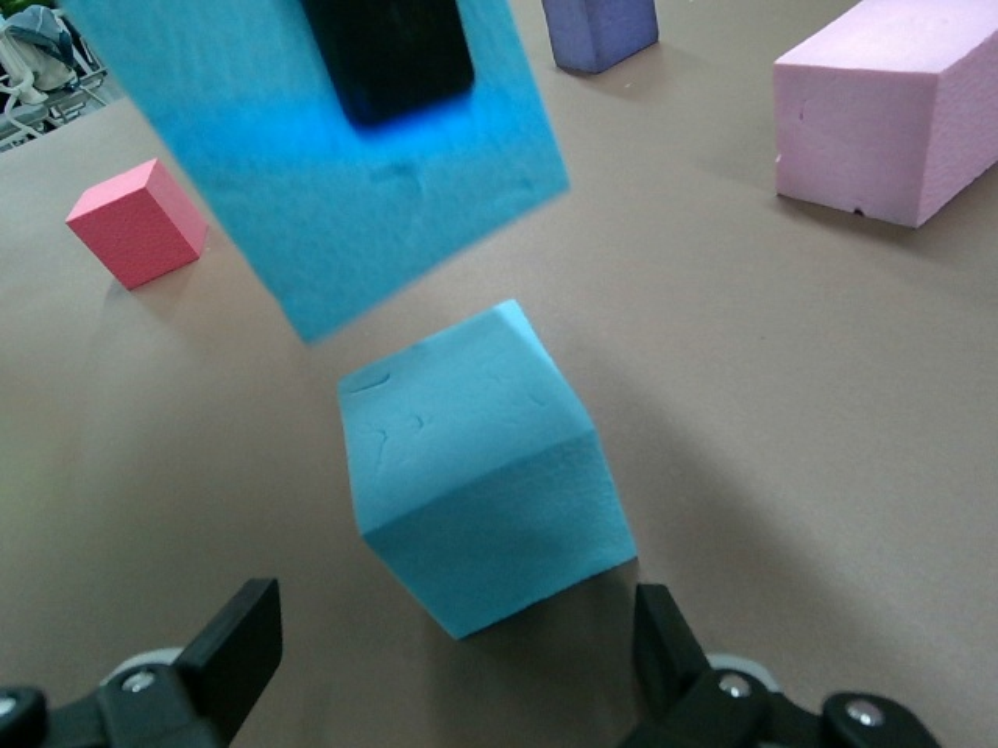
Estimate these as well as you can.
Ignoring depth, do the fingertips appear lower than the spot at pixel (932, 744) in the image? no
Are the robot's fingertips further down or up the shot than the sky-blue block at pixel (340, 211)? down
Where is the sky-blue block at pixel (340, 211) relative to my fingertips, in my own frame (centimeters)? 2.5 to the left / 9.9 up / 2.1 back
